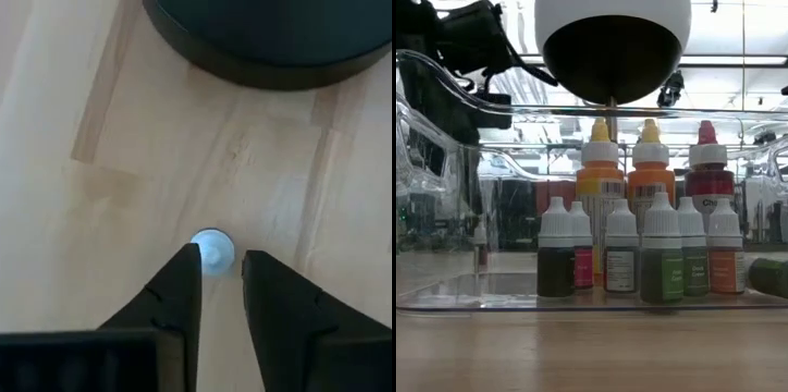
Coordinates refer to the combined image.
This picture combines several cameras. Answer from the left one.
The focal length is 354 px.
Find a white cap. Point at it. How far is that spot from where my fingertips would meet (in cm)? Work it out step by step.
Where the fingertips would meet: at (226, 261), depth ≈ 11.0 cm
White cap: at (214, 242), depth ≈ 16.0 cm
Forward = object depth − fingertip depth = 16.0 − 11.0 = 5.0 cm
Right of the fingertips ≈ -0.1 cm
Down from the fingertips ≈ 0.0 cm
Distance = √(forward² + right² + down²) = √(5.0² + (-0.1)² + 0.0²) = 5.0 cm
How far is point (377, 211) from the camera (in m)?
0.164
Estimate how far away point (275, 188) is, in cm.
16.7
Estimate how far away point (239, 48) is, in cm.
14.4
